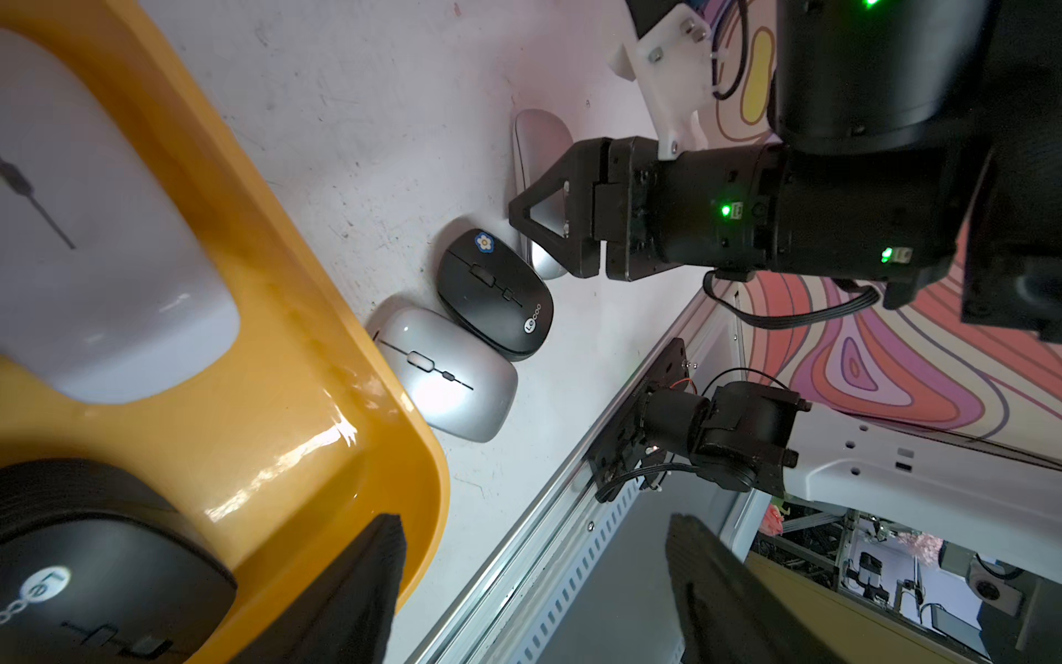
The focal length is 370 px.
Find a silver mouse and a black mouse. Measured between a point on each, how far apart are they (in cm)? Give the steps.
Silver mouse: pixel (459, 381), depth ≈ 21.9 cm
Black mouse: pixel (495, 296), depth ≈ 23.0 cm
Offset across the image ≈ 5.2 cm
Depth offset = 23.0 - 21.9 = 1.1 cm
Straight-line distance = √(offset across the image² + depth offset²) = √(5.2² + 1.1²) = 5.3 cm
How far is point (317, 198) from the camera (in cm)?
17.9
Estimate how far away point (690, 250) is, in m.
0.197
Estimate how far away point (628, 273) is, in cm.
19.6
